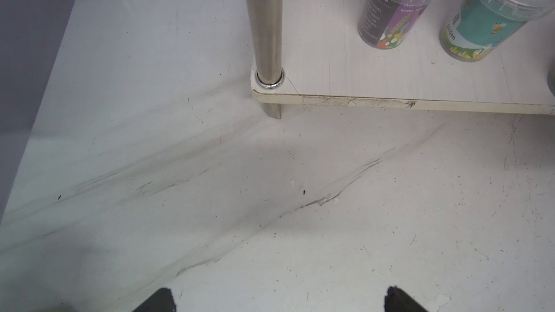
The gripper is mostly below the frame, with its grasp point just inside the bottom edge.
Prompt: How far are you from the metal leg at (264, 36)? Measure from the fingertips. (Unit: centimeters)
Response: ~17.1cm

